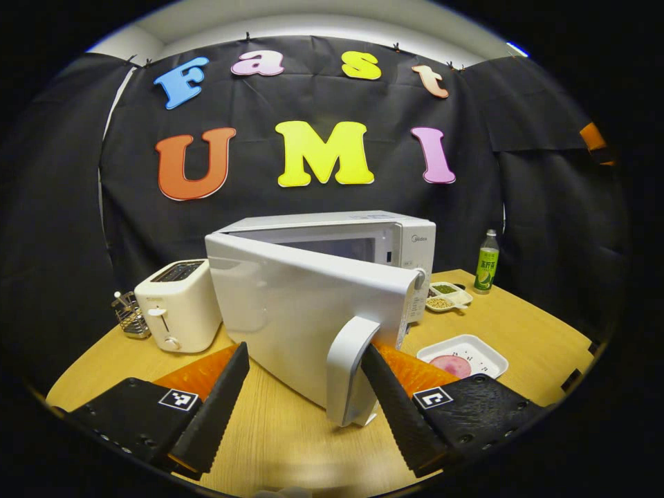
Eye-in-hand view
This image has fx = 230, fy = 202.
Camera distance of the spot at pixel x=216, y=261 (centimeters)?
About 28.6 centimeters
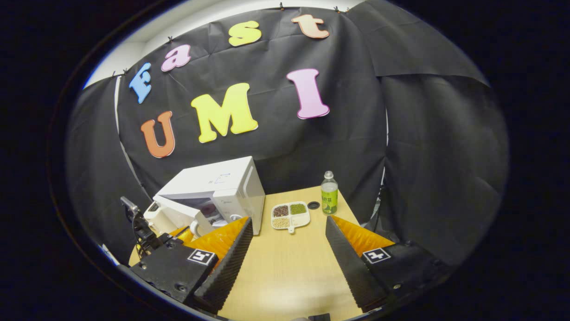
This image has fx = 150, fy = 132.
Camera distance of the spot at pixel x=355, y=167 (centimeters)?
About 85.4 centimeters
